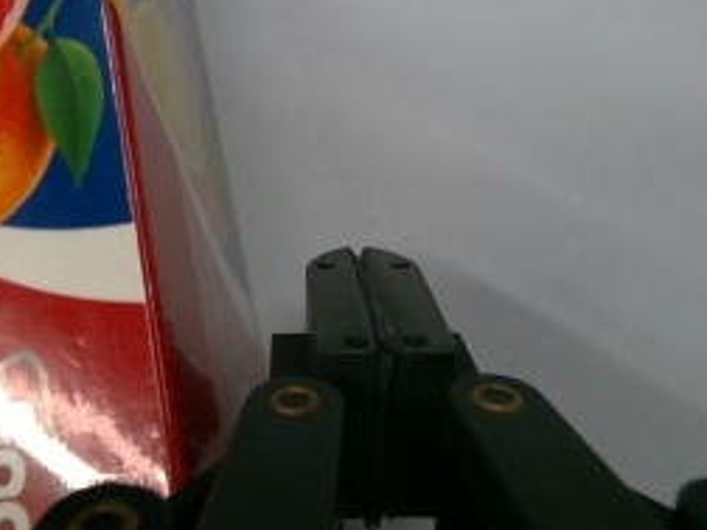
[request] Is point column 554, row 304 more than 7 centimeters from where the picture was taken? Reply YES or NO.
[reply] YES
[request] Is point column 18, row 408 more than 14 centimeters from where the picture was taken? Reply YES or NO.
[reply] NO
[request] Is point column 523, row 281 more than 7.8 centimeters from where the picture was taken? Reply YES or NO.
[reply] YES
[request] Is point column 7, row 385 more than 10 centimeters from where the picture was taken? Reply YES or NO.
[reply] NO
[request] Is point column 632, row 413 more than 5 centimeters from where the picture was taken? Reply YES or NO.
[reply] YES
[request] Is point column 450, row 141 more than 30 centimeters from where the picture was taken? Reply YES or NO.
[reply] NO
